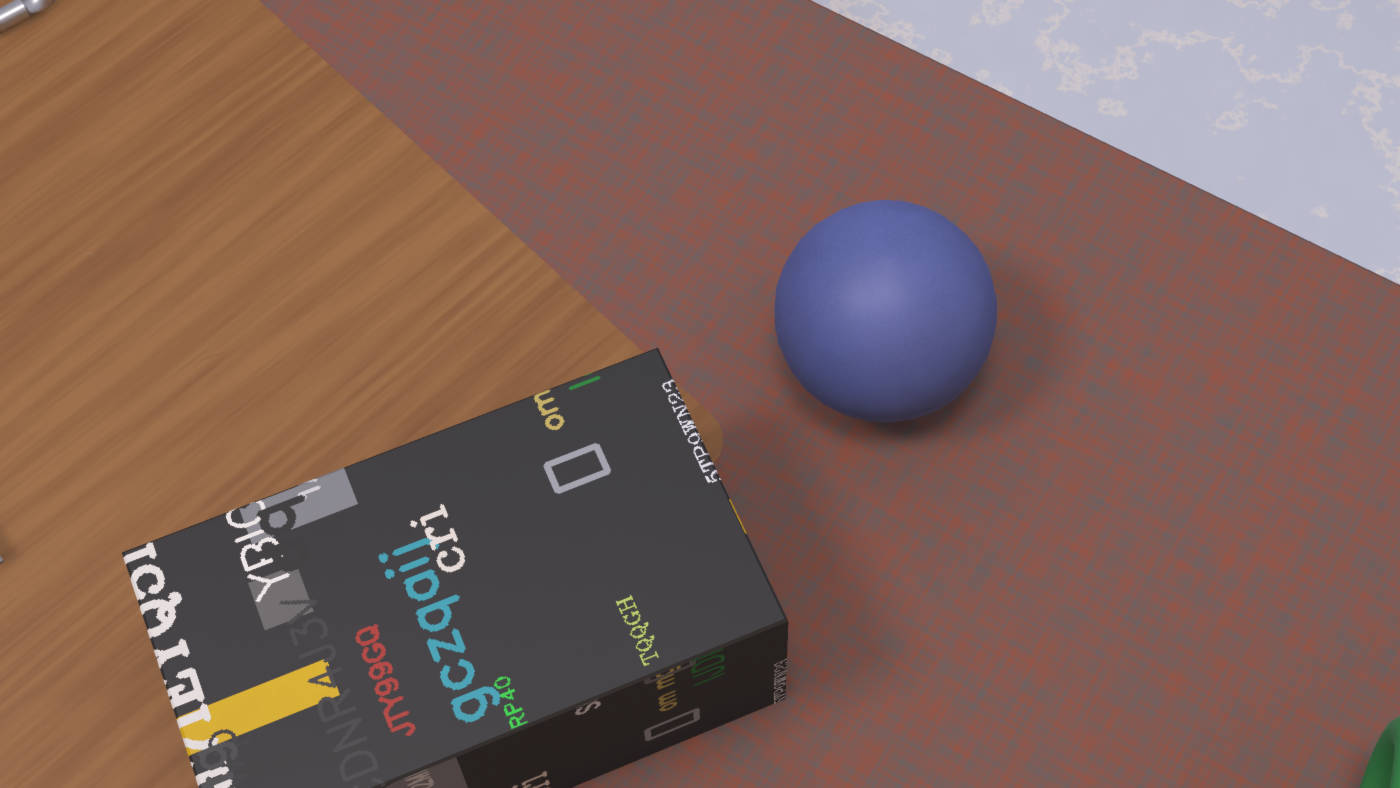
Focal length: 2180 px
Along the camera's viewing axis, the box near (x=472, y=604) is 58 cm out.
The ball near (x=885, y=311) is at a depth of 62 cm.
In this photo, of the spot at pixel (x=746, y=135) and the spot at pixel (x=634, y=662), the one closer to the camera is the spot at pixel (x=634, y=662).
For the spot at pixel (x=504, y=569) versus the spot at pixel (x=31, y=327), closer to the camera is the spot at pixel (x=504, y=569).
